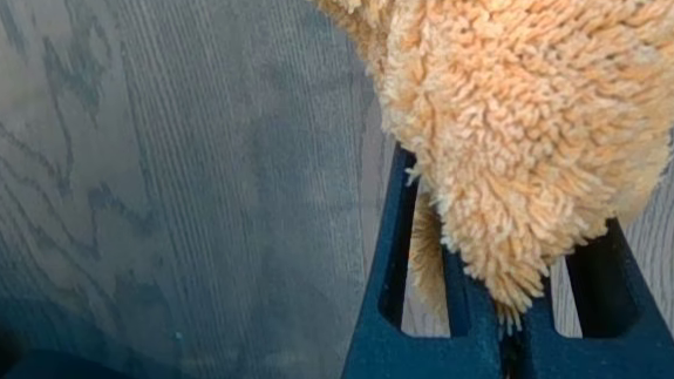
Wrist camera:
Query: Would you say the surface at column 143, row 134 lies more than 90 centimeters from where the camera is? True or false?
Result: False.
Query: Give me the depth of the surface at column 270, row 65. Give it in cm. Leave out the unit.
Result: 43.4
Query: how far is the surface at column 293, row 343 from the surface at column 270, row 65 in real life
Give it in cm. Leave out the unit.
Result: 20.3
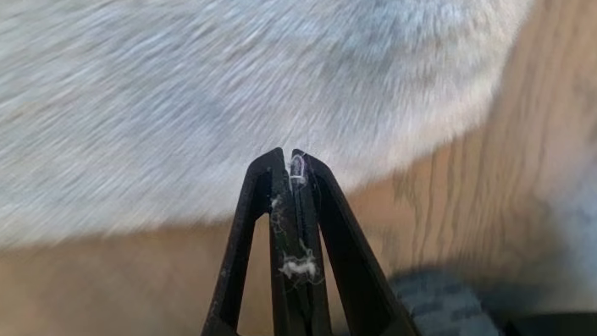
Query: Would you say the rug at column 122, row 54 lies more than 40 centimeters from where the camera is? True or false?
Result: False.
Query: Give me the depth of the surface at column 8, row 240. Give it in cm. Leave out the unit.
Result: 28.0
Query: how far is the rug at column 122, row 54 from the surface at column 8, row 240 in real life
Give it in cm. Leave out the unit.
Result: 13.8
